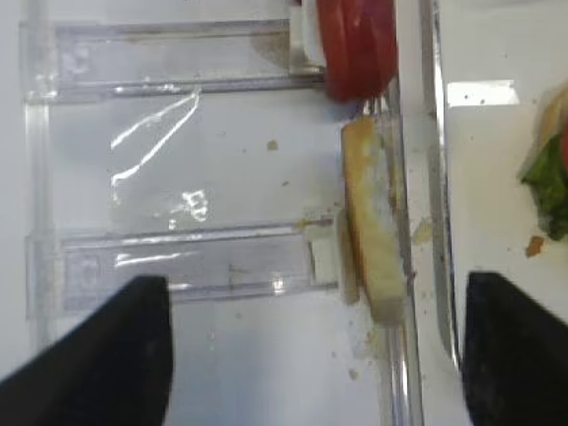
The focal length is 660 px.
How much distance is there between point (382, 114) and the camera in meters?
0.334

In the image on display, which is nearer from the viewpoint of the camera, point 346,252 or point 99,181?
point 346,252

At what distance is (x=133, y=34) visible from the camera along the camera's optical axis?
0.333m

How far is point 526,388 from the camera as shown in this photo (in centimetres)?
9.2

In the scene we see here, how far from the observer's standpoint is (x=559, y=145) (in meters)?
0.317

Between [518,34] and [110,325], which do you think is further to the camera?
[518,34]

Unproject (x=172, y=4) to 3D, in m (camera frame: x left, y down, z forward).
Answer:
(0.057, -0.106, 0.334)

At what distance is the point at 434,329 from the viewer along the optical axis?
1.105 ft

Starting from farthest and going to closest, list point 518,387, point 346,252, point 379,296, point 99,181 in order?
point 99,181 → point 346,252 → point 379,296 → point 518,387

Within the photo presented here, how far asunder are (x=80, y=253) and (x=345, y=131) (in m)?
0.150

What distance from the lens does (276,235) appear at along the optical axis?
33.5 centimetres

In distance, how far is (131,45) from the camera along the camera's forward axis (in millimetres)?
333

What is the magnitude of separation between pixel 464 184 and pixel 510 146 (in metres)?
0.031

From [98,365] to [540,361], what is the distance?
2.25 inches

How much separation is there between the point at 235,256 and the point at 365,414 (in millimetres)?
102

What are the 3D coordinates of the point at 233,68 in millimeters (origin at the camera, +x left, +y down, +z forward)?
(26, -74, 334)

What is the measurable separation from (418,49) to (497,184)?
0.080 meters

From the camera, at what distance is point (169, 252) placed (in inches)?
13.15

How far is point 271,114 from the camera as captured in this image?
13.19 inches

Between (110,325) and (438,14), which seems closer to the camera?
(110,325)

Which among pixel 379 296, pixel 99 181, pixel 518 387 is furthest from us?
pixel 99 181

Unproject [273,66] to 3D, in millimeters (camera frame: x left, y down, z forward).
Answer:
(5, -75, 335)

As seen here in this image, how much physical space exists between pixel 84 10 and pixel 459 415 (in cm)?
27.7
